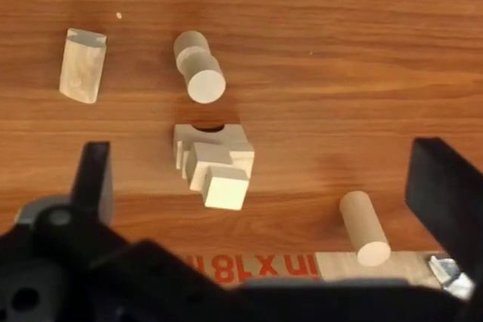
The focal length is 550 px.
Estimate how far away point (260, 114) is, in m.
0.504
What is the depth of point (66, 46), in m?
0.433
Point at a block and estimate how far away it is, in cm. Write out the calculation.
Location: (84, 46)
Edges: (76, 99), (88, 32)
Apparent span = √((88 - 76)² + (99 - 32)²) = 68 px
Physical span ≈ 5.6 cm
Depth = focal length · physical span / apparent span = 550 · 5.6 / 68 = 45.3 cm
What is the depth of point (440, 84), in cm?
50.0
